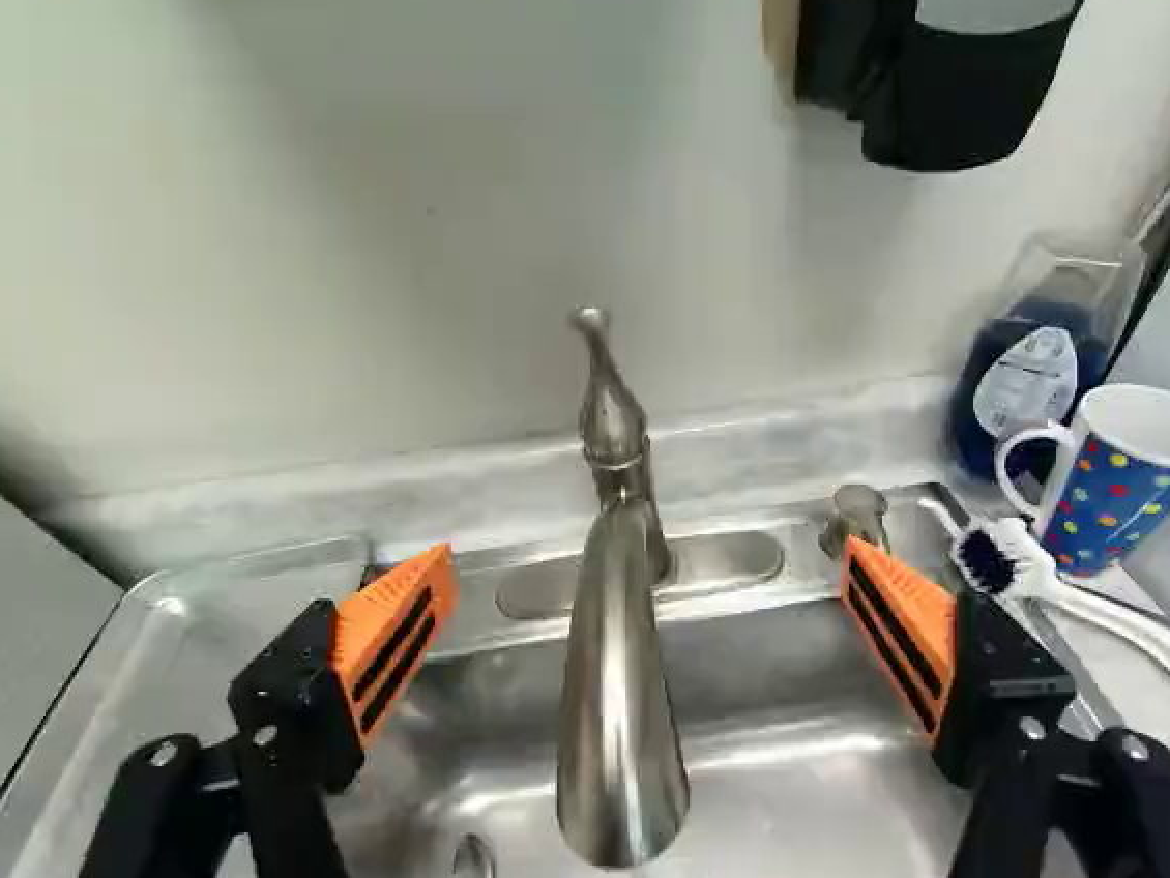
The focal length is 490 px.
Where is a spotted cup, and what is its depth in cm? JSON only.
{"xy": [1137, 483], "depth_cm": 32.8}
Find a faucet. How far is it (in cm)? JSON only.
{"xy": [622, 717], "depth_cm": 18.3}
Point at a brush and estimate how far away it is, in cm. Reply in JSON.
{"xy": [1092, 616], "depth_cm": 36.5}
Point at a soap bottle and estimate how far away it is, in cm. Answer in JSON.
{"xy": [1040, 361], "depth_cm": 37.4}
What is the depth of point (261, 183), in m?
0.31
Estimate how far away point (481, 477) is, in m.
0.46
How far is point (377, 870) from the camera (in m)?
0.39
